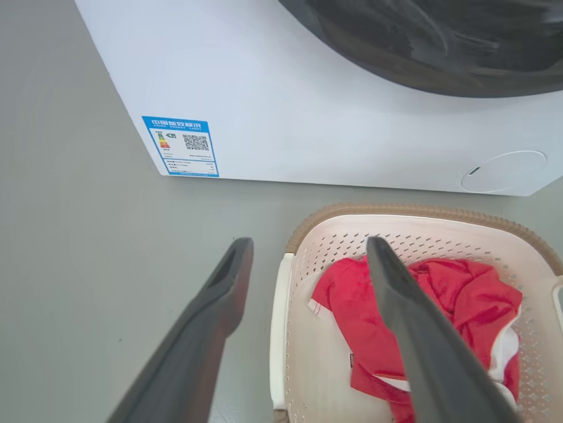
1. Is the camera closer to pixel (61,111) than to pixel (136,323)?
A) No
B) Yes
A) No
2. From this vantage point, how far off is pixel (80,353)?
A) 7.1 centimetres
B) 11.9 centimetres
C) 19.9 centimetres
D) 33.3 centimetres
D) 33.3 centimetres
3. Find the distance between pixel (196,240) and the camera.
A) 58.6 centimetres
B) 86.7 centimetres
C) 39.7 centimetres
C) 39.7 centimetres
